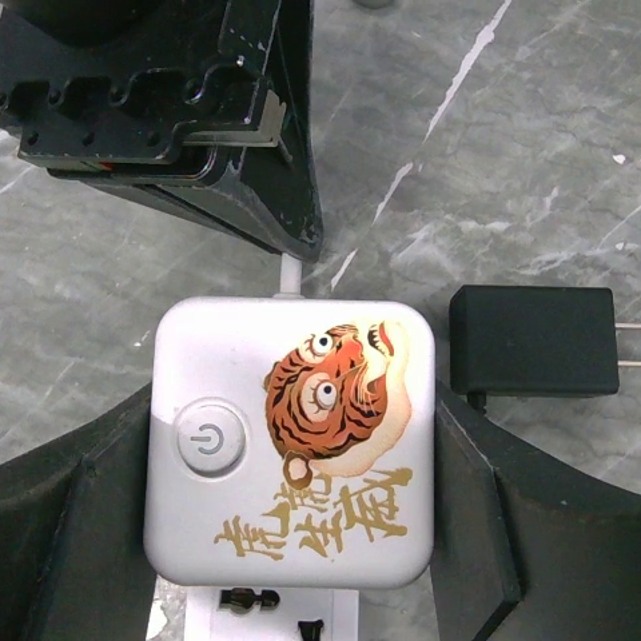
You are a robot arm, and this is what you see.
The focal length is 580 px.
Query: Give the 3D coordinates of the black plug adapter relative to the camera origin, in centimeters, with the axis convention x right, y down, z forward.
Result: (6.7, 0.7, 18.2)
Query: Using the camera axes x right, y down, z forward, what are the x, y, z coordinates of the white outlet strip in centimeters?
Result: (-1.9, 9.1, 18.1)
